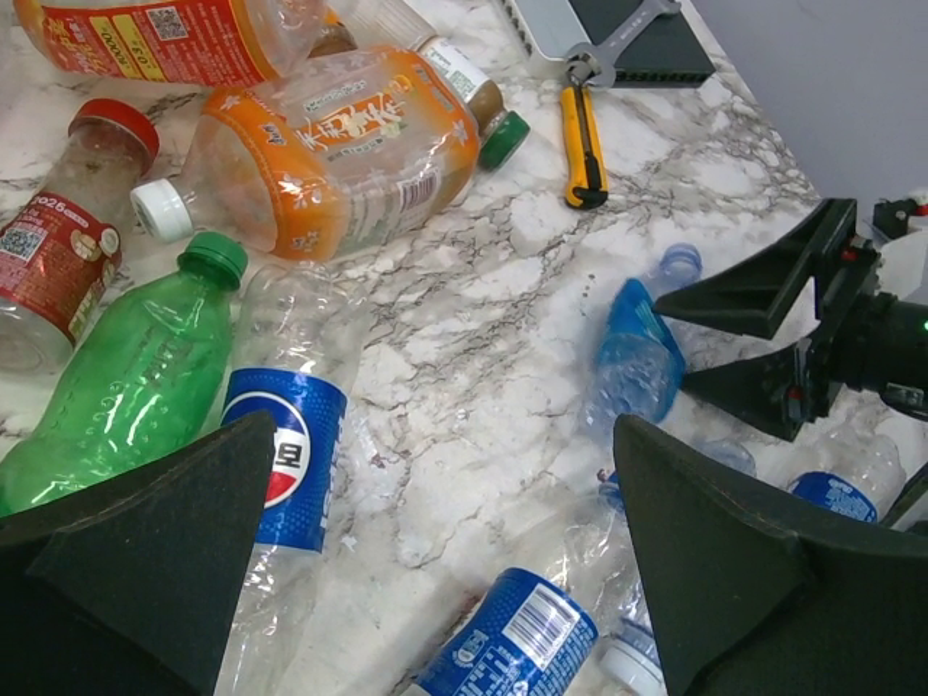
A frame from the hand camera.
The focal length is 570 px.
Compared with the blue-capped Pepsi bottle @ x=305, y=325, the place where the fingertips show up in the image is lower.
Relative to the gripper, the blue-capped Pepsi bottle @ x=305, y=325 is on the left.
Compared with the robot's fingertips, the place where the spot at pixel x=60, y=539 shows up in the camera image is lower.
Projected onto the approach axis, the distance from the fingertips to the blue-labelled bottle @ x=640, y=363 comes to 6.2 in.
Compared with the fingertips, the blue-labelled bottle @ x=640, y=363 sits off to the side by 4.7 in right.
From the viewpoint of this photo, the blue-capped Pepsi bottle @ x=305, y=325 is 11.6 in away.
